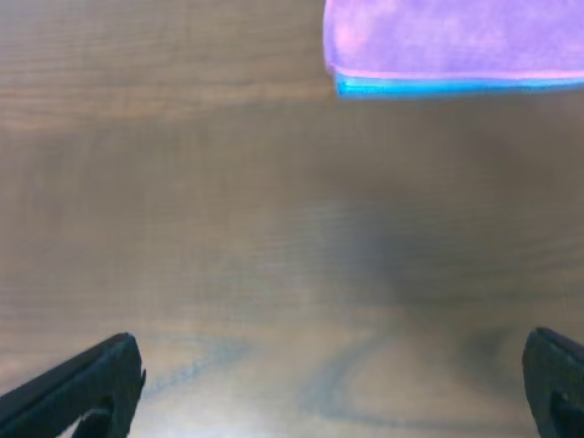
Q1. Which has the larger distance to the camera, point [301, 23] or point [526, 139]?
Options: point [301, 23] | point [526, 139]
A1. point [301, 23]

Q2. Which has the larger distance to the camera, point [39, 66] or point [552, 28]?
Options: point [552, 28] | point [39, 66]
A2. point [39, 66]

Q3. In terms of distance from the camera, does point [366, 218] exceed point [219, 55]?
Options: No | Yes
A3. No

Q4. How far is point [343, 119] to point [301, 23]?
Options: 2.7 centimeters | 10.3 centimeters | 5.2 centimeters | 1.4 centimeters
A4. 10.3 centimeters

